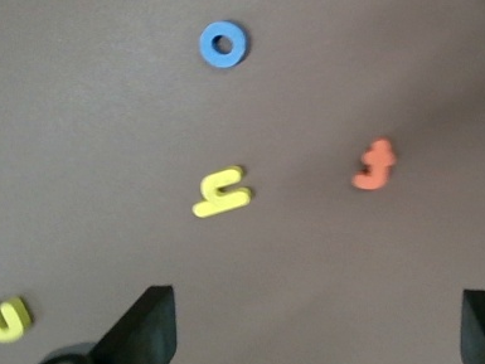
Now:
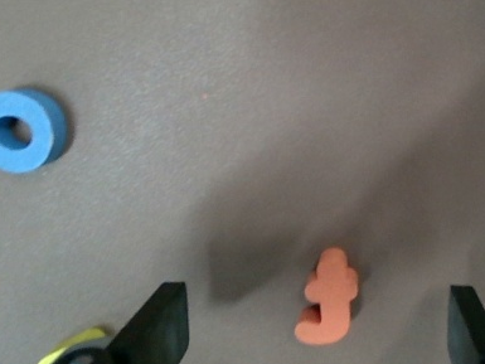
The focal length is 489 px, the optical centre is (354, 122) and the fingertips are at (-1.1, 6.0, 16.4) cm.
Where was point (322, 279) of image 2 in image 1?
[373, 153]
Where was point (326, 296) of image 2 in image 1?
[376, 162]
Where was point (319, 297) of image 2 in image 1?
[371, 162]
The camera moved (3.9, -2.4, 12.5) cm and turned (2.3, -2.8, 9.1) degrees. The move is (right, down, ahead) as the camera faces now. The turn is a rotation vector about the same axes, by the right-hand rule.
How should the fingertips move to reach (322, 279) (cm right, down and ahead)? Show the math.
In image 1: (373, 153)
Lens distortion: small
Without the rotation = (373, 153) rotated by (-2.3, 2.8, -9.1) degrees = (403, 168)
Parallax in y = 168 − 279 = -111 px
Pixels from centre = 168 − 122 = 46 px
Depth = (focal length × move down − pixels from centre × move ahead) / parallax = (489 × (-2.4) − 46 × 12.5) / (-111) = (-1173.6 − 575) / (-111) = -1748.6 / (-111) = 15.8 cm
Right of the camera = (x − centre x) × depth / focal length = (322 − 354) × 15.8 / 489 = -1.0 cm
Down from the camera = (y − centre y) × depth / focal length = (279 − 122) × 15.8 / 489 = 5.1 cm
Offset = (right, down, depth) − fingertips = (-1.0, 5.1, 15.8) − (-1.1, 6.0, 16.4) = (0.1, -0.9, -0.6) cm
Would the fingertips close on that exact spot? yes
